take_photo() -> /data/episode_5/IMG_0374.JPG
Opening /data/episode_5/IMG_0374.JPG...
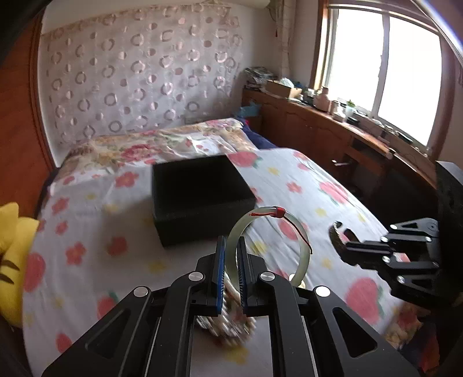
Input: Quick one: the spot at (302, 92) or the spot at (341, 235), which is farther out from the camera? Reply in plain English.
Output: Between the spot at (341, 235) and the spot at (302, 92), the greater distance from the camera belongs to the spot at (302, 92).
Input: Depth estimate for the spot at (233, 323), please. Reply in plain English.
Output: The camera depth at the spot at (233, 323) is 13.7 centimeters.
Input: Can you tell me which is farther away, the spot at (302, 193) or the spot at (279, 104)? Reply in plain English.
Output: Out of the spot at (302, 193) and the spot at (279, 104), the one further from the camera is the spot at (279, 104).
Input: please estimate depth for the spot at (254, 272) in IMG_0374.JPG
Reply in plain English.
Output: The spot at (254, 272) in IMG_0374.JPG has a depth from the camera of 8.5 centimeters.
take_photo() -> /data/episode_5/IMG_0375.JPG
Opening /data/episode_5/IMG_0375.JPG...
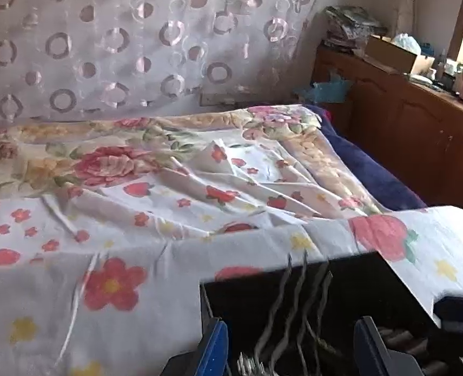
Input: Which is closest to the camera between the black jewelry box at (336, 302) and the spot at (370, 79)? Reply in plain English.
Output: Of the two, the black jewelry box at (336, 302) and the spot at (370, 79), the one nearest the camera is the black jewelry box at (336, 302).
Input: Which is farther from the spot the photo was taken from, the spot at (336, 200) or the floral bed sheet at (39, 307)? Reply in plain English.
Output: Of the spot at (336, 200) and the floral bed sheet at (39, 307), the one farther from the camera is the spot at (336, 200).
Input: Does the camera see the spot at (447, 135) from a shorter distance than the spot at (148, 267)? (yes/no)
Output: no
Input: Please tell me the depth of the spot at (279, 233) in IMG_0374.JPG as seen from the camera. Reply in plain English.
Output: The spot at (279, 233) in IMG_0374.JPG is at a depth of 25.4 centimeters.
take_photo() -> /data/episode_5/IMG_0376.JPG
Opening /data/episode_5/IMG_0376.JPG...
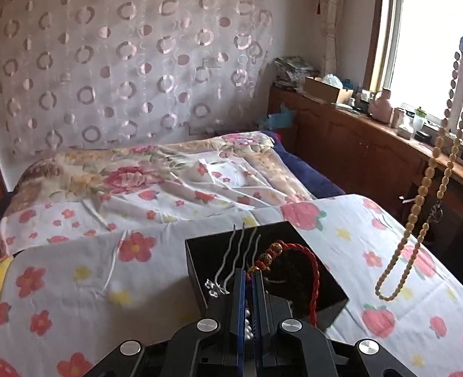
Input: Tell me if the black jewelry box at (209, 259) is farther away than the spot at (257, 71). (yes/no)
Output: no
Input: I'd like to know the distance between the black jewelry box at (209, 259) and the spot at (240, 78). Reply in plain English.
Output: Between the black jewelry box at (209, 259) and the spot at (240, 78), the distance is 200.2 centimeters.
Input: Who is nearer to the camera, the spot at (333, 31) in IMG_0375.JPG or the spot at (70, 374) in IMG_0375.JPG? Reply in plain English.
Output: Of the spot at (333, 31) in IMG_0375.JPG and the spot at (70, 374) in IMG_0375.JPG, the shallower in depth is the spot at (70, 374) in IMG_0375.JPG.
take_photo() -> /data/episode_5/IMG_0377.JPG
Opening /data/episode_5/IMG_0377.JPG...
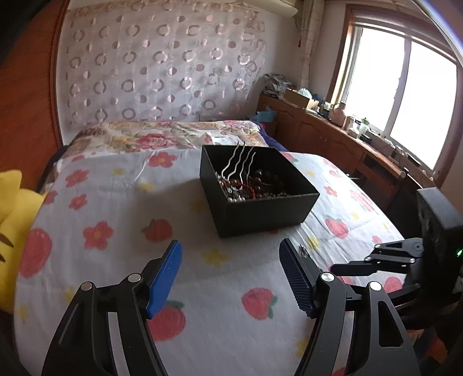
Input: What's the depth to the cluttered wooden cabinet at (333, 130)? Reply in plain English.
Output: Measured from the camera, the cluttered wooden cabinet at (333, 130) is 124.9 centimeters away.
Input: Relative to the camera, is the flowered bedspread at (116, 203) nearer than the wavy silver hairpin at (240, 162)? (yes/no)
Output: yes
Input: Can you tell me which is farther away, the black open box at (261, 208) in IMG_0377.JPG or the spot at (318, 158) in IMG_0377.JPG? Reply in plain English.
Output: Looking at the black open box at (261, 208) in IMG_0377.JPG and the spot at (318, 158) in IMG_0377.JPG, the one further back is the spot at (318, 158) in IMG_0377.JPG.
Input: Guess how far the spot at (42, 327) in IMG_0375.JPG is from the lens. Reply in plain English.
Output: The depth of the spot at (42, 327) in IMG_0375.JPG is 20.6 centimeters.
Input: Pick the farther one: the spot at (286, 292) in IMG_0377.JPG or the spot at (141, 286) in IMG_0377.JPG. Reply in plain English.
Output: Of the spot at (286, 292) in IMG_0377.JPG and the spot at (141, 286) in IMG_0377.JPG, the one with the larger depth is the spot at (286, 292) in IMG_0377.JPG.
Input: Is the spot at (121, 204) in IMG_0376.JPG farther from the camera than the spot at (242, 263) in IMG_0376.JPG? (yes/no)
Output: yes
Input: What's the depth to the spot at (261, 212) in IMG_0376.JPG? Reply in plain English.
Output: Along the camera's viewing axis, the spot at (261, 212) in IMG_0376.JPG is 40.0 centimeters out.
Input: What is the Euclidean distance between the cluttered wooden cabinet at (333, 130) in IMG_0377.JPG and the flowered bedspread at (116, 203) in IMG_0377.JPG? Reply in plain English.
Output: Measured in 3D, the distance from the cluttered wooden cabinet at (333, 130) in IMG_0377.JPG to the flowered bedspread at (116, 203) in IMG_0377.JPG is 156.2 centimeters.
